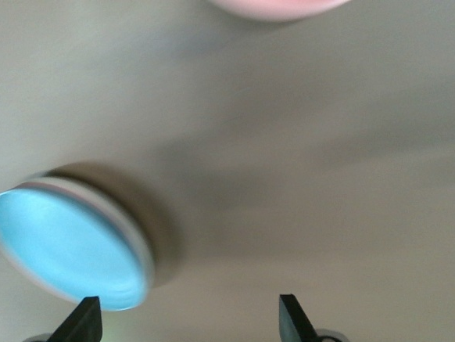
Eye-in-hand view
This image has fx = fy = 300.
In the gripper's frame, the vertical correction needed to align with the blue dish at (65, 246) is 4 centimeters down.
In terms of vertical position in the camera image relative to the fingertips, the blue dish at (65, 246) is further up.
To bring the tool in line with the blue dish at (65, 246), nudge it left.
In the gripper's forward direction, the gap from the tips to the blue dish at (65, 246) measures 21 centimeters.
